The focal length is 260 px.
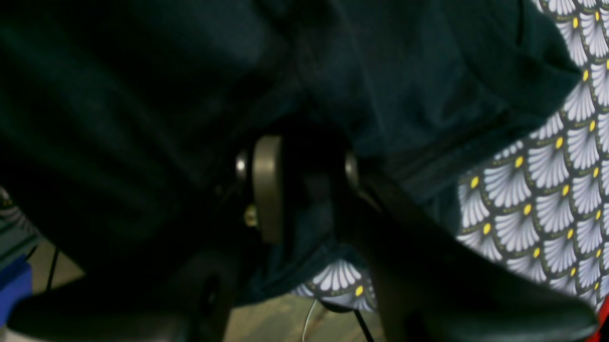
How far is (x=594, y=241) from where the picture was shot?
16.1cm

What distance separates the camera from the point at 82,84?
0.096 metres

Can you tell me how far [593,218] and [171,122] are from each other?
24.1 centimetres

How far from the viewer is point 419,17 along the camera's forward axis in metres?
0.102

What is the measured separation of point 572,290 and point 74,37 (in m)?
0.297

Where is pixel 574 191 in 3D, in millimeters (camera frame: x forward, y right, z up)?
(151, 159, -12)

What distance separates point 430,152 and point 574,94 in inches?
3.88

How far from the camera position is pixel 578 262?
16.3 cm

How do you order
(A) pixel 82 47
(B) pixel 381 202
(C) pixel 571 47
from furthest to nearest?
1. (C) pixel 571 47
2. (A) pixel 82 47
3. (B) pixel 381 202

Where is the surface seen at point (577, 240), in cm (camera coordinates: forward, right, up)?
(15.9, 16.9, -4.3)

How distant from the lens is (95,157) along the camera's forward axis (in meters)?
0.102

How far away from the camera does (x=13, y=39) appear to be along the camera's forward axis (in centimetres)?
8.9

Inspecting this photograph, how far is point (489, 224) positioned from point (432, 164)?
0.233 feet

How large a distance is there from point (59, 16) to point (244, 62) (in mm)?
67

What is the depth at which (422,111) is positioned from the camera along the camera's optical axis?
10.8 centimetres

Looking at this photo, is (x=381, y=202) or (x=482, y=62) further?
(x=482, y=62)

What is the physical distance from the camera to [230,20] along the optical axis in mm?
96

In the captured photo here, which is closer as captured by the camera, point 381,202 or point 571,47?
point 381,202

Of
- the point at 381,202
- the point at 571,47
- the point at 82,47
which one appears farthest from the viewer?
the point at 571,47

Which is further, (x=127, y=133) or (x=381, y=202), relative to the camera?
(x=127, y=133)

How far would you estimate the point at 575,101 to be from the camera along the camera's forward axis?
138 mm

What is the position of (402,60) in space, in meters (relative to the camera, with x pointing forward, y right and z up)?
(0.105, 0.039, 0.045)

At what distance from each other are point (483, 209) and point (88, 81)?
0.196m
